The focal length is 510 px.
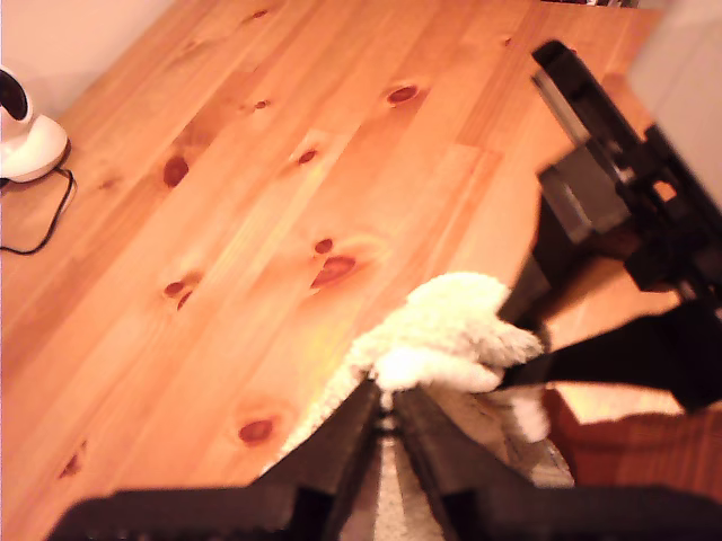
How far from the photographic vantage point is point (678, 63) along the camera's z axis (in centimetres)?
7.9

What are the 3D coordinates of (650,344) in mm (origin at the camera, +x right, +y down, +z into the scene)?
(77, 18, 142)

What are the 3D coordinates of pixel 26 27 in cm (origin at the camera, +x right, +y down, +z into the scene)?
(-37.6, -27.5, 55.1)

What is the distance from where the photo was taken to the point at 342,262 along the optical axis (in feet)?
1.318

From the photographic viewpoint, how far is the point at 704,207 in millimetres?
135

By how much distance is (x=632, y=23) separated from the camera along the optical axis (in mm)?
469

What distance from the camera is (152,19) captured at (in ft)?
2.214

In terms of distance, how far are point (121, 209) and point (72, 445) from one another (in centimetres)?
22.5

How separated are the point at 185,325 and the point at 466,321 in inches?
11.68

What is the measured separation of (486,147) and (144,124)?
36.8 cm

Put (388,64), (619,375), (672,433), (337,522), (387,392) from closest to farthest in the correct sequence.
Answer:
(337,522) → (387,392) → (619,375) → (672,433) → (388,64)

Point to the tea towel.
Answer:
(451, 327)

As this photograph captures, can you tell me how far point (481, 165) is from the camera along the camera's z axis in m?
0.422

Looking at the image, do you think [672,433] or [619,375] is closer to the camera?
[619,375]

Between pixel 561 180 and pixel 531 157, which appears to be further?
pixel 531 157

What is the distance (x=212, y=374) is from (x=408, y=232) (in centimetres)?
18.3

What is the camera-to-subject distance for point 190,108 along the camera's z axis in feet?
1.811

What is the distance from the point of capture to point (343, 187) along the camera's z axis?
1.456ft
